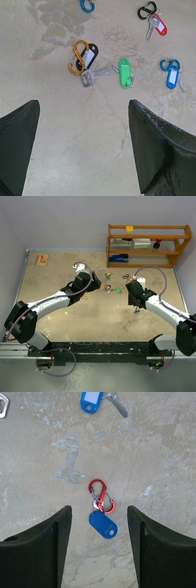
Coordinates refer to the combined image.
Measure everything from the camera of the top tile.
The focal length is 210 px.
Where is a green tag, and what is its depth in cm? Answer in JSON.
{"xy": [124, 73], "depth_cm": 34.1}
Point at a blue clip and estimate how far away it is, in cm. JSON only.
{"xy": [171, 76], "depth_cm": 40.1}
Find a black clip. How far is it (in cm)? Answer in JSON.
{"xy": [147, 11], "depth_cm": 38.6}
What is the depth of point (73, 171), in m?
0.285
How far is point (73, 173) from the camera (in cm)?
28.4
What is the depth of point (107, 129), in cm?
31.9
